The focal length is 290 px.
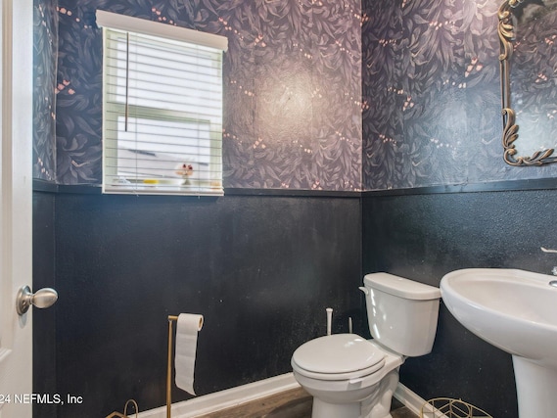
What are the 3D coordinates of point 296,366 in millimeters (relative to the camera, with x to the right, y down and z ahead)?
(82, 717, 1309)

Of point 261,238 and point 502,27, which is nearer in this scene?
point 502,27

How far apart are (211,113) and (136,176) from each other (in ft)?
1.76

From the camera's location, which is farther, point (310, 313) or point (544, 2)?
point (310, 313)

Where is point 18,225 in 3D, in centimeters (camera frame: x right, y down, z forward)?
(-58, 4, 66)

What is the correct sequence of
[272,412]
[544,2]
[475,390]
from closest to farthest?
[544,2]
[475,390]
[272,412]

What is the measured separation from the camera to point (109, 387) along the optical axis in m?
1.46

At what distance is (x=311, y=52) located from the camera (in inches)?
73.1

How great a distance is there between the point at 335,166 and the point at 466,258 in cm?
94

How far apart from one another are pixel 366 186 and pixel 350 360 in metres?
1.12

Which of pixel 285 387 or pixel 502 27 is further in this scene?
pixel 285 387

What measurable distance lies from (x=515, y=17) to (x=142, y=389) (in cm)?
244

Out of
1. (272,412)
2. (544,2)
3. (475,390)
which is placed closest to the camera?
(544,2)

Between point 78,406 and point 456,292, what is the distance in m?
1.75

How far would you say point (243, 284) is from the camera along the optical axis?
1.71 m

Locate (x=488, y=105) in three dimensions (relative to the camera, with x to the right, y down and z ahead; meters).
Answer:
(0.94, -0.46, 1.25)

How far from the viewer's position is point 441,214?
4.76 feet

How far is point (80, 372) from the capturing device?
55.9 inches

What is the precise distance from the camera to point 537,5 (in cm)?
109

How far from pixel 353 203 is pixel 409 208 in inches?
16.8

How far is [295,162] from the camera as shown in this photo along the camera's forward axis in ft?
6.00

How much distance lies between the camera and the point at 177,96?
1591 mm

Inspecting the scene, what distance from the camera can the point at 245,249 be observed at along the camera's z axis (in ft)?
5.64
